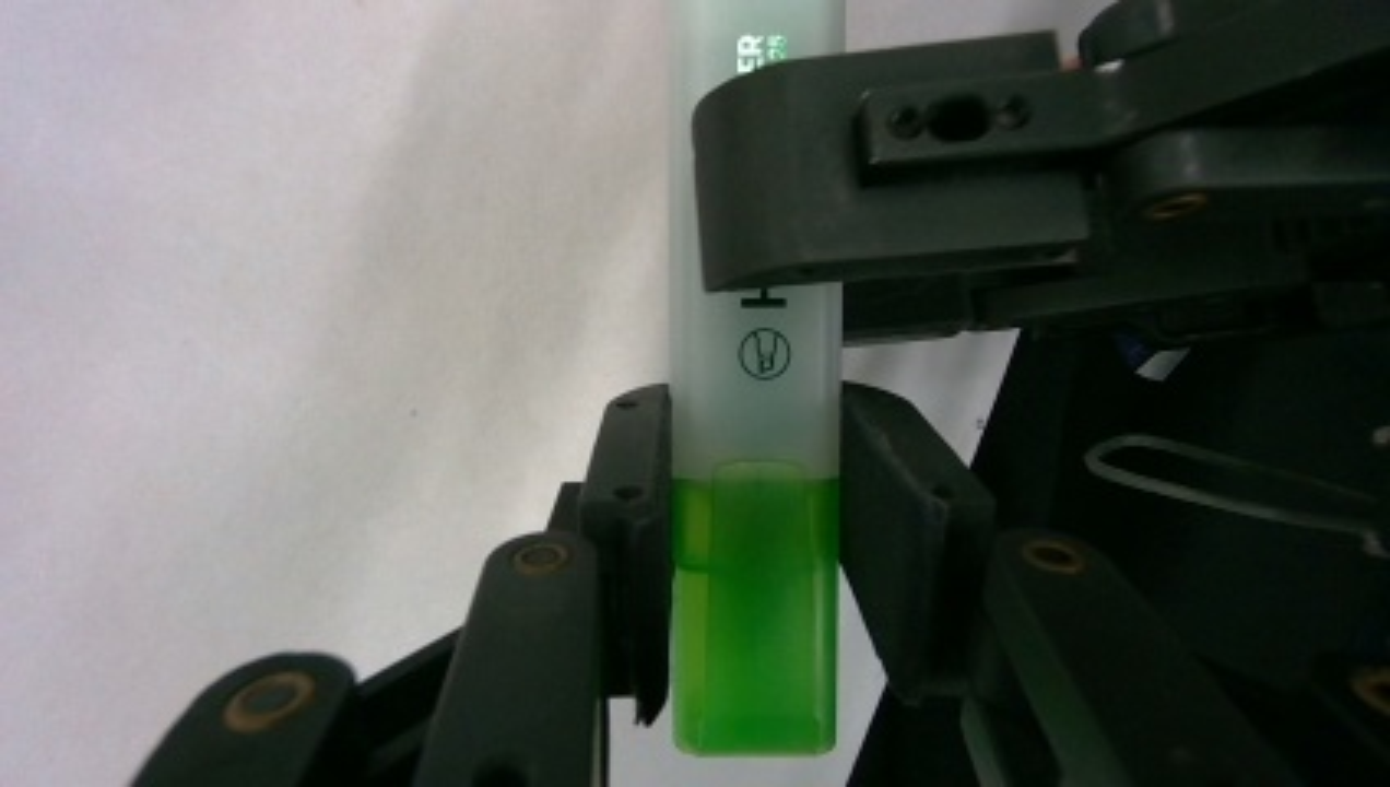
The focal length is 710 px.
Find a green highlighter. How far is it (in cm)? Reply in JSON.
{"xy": [755, 339], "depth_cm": 8.4}
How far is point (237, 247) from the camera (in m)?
0.156
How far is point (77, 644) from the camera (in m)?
0.155
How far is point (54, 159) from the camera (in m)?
0.147
